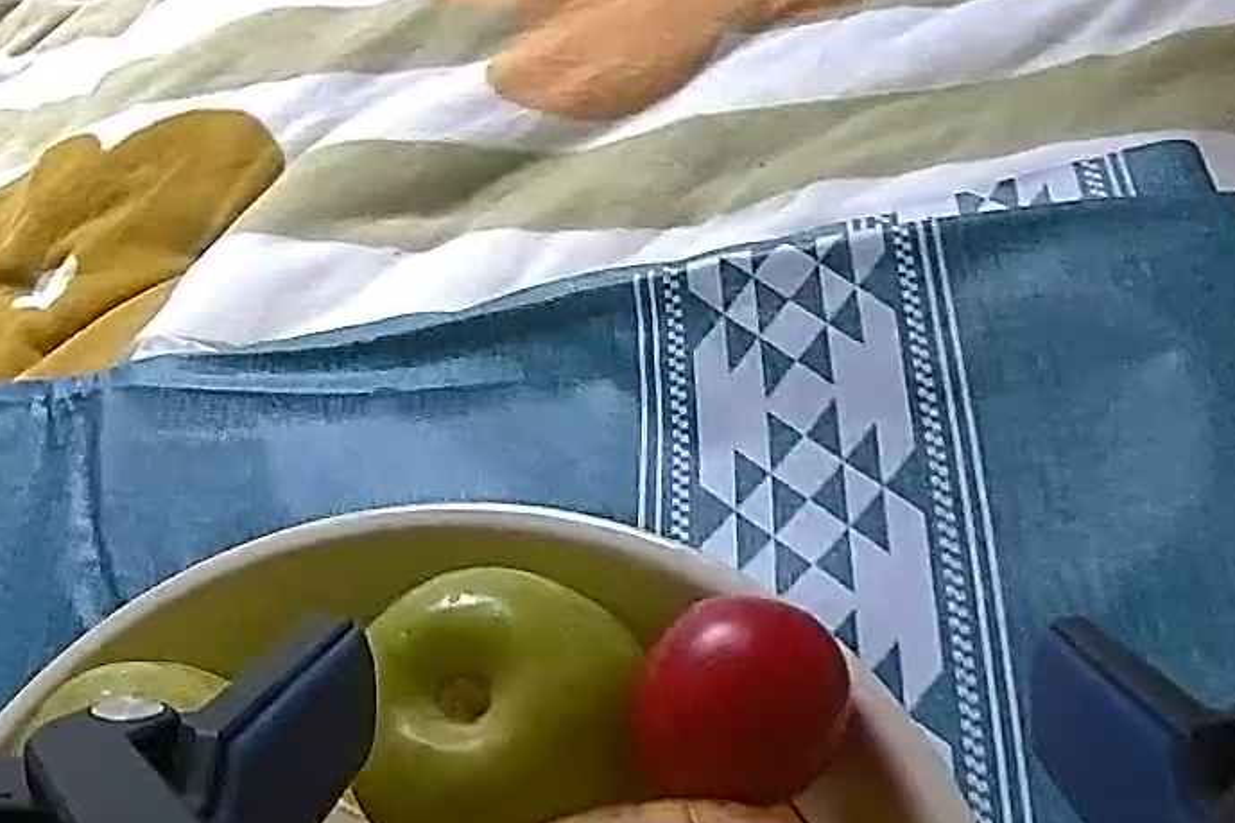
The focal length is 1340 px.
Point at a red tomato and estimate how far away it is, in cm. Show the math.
Location: (744, 698)
Edge pixels: (636, 688), (850, 711)
Apparent span = sqrt((850 - 636)^2 + (711 - 688)^2) = 215 px
Physical span: about 3.1 cm
Depth = focal length * physical span / apparent span = 1340 * 3.1 / 215 = 19.3 cm
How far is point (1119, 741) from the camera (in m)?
0.110
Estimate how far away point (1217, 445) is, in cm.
24.4
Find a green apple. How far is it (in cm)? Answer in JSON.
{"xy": [488, 685], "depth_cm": 19.4}
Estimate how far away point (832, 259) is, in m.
0.298
